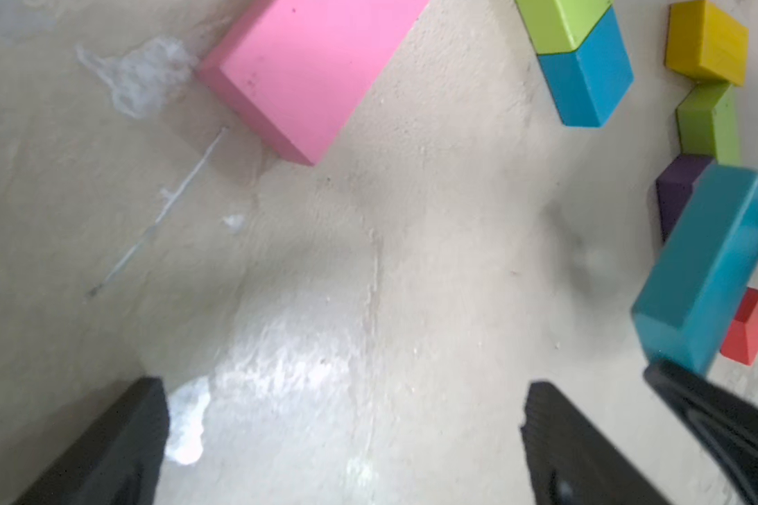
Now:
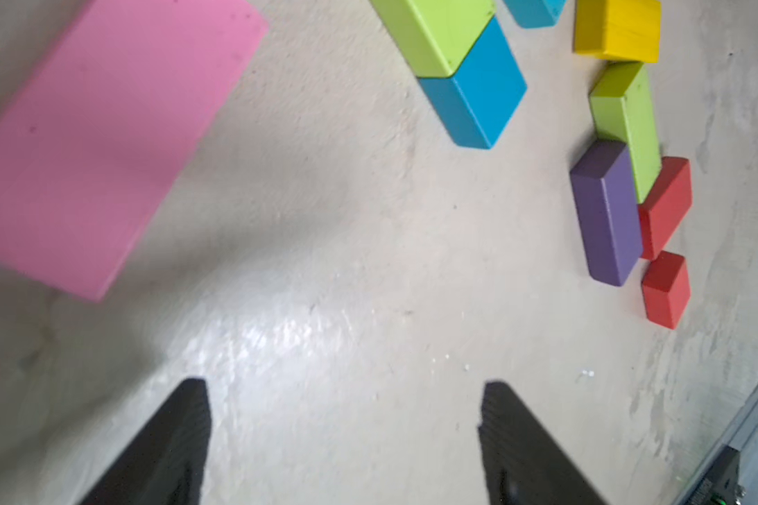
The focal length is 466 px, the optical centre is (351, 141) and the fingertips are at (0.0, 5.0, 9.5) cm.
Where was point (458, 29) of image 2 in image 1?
[583, 10]
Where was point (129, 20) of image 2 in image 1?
out of view
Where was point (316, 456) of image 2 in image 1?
[430, 387]
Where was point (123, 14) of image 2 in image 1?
out of view
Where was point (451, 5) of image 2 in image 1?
out of view
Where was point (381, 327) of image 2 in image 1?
[492, 280]
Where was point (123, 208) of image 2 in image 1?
[338, 96]
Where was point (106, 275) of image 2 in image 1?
[323, 144]
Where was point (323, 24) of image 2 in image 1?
out of view
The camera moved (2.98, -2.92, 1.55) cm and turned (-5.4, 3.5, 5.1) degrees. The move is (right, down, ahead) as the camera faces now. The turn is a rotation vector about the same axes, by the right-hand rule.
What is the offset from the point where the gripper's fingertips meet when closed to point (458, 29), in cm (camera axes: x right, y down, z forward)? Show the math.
Match in image 1: (583, 10)
Lens distortion: small
Without the rotation = (583, 10) rotated by (5.4, -3.5, -5.1) degrees = (541, -54)
Shift in x = 541 - 458 = 83 px
Pixels from centre = 541 - 351 = 190 px
Depth = (focal length × move right - pixels from centre × move ahead) / shift = (466 × 2.98 - 190 × 1.55) / 83 = (1388.68 - 294.5) / 83 = 1094.18 / 83 = 13.2 cm
Right of the camera ≈ 3.1 cm
Down from the camera ≈ -3.0 cm
From the fingertips = (right, down, depth) - fingertips = (3.1, -3.0, 13.2) - (0.0, 5.0, 9.5) = (3.1, -8.0, 3.7) cm
If I closed now, would that point be between the fingertips? no
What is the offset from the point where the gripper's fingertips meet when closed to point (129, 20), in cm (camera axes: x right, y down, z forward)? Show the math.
Match in image 1: out of view, so can't triangulate
Depth ≈ 7.9 cm
Right of the camera ≈ -3.8 cm
Down from the camera ≈ -1.9 cm
From the fingertips = (right, down, depth) - fingertips = (-3.8, -1.9, 7.9) - (0.0, 5.0, 9.5) = (-3.8, -6.9, -1.6) cm
If I closed now, would that point be between the fingertips? no
